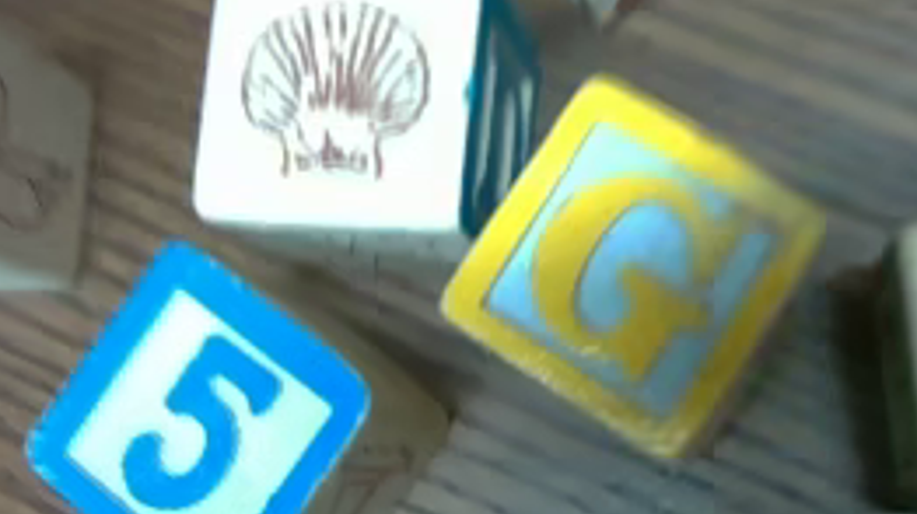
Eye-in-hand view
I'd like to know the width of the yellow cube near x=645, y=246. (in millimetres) My estimate is 29 millimetres.
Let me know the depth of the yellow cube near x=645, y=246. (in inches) Close to 4.5 inches.
